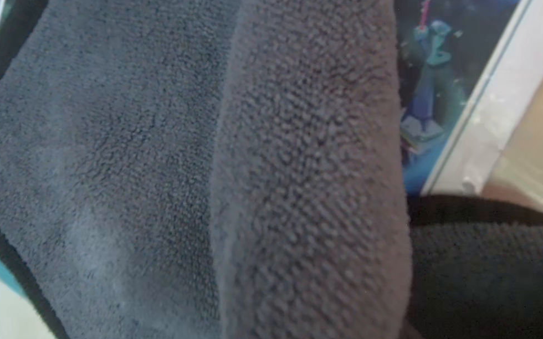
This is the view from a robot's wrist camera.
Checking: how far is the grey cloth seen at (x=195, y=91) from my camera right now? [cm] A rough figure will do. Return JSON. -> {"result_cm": 11}
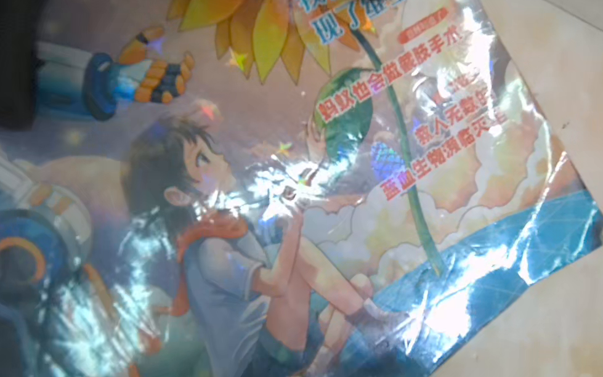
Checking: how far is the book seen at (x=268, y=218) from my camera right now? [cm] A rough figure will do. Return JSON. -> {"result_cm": 11}
